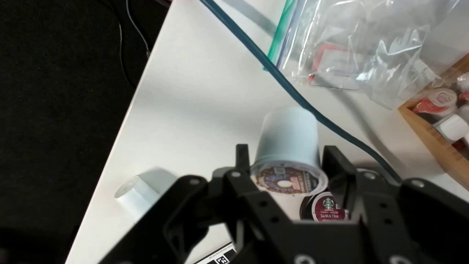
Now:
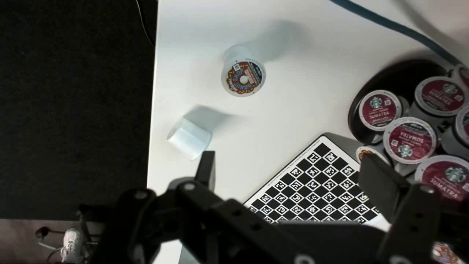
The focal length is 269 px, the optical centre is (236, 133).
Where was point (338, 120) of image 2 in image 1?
[291, 207]
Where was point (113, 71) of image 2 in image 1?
[74, 88]
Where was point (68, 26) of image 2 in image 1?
[39, 34]
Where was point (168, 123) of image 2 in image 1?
[119, 178]
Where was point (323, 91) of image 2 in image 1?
hidden
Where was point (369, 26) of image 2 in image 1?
[332, 134]
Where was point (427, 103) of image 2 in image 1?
hidden
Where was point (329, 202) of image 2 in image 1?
out of view
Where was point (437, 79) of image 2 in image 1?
hidden
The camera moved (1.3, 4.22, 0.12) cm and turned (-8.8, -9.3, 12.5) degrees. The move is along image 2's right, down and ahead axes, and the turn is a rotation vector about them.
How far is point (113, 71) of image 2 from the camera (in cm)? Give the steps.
Match in image 1: (74, 88)
Lens distortion: small
With the camera's turn undone = (74, 88) rotated by (8.8, 9.3, -12.5) degrees = (115, 80)
Shift in y = 80 - 71 = 9 px, too small to triangulate
Depth: about 123.5 cm
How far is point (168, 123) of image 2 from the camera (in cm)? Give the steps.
Match in image 1: (119, 178)
Lens distortion: small
With the camera's turn undone = (119, 178) rotated by (8.8, 9.3, -12.5) degrees = (176, 153)
Shift in y = 153 - 123 = 30 px
Pixels from centre = 153 - 133 = 20 px
Depth = (focal length * move down - pixels from centre * move ahead) / shift = (269 * 4.22 - 20 * 0.12) / 30 = (1135.18 - 2.4) / 30 = 1132.78 / 30 = 37.8 cm
